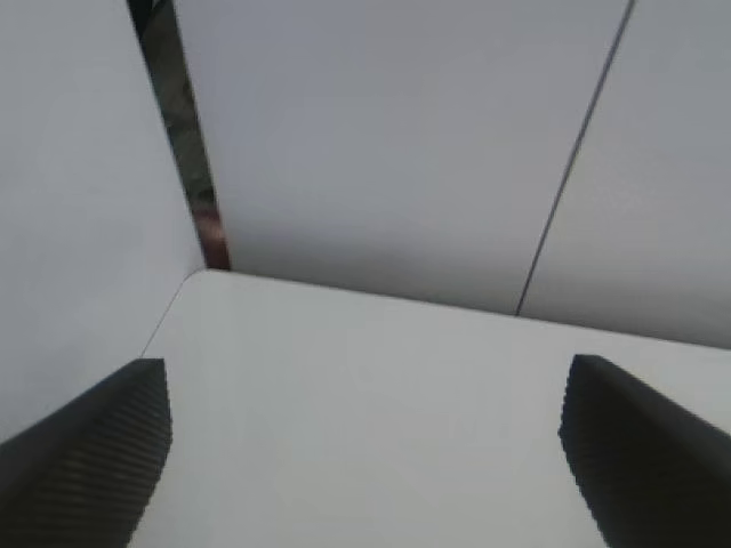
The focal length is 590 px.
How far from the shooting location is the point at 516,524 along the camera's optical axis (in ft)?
1.696

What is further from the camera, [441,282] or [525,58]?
[441,282]

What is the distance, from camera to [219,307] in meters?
0.664

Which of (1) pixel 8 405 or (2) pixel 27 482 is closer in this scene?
(2) pixel 27 482

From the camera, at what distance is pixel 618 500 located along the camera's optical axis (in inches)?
4.05

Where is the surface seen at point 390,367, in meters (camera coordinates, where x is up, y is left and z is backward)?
(-0.113, -0.018, -0.618)

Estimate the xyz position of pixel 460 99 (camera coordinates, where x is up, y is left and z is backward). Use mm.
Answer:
(146, -81, -543)

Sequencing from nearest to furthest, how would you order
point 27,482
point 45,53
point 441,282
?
1. point 27,482
2. point 45,53
3. point 441,282

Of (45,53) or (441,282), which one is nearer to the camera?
(45,53)

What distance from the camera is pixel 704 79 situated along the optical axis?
493mm

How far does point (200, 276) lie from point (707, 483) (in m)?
0.662

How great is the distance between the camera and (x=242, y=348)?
2.056 ft

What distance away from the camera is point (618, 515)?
0.103m

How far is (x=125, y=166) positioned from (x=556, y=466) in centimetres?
49.1

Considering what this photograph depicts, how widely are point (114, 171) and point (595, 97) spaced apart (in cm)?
43.3

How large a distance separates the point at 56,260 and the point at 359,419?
0.303 m

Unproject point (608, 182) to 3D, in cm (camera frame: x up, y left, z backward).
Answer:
(7.6, -23.2, -58.4)

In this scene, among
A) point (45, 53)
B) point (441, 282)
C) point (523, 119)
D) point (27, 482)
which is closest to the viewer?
point (27, 482)

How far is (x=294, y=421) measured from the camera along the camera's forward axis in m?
0.572

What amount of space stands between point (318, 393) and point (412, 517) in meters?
0.149

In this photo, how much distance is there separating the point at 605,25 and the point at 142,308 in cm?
50.5

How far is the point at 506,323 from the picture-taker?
26.16 inches

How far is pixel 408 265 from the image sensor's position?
71.1cm
